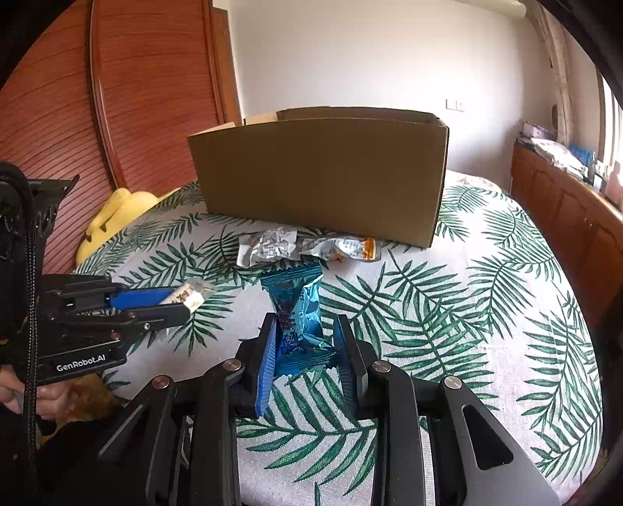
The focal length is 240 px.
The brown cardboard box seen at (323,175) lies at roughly 222 mm from the camera.
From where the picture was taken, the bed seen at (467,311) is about 156 mm away.
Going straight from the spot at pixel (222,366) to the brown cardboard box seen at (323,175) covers 194 mm.
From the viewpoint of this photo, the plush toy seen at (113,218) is 570 mm away.
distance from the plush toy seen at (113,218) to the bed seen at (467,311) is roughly 858 mm
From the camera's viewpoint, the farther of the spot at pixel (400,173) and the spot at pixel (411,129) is the spot at pixel (400,173).
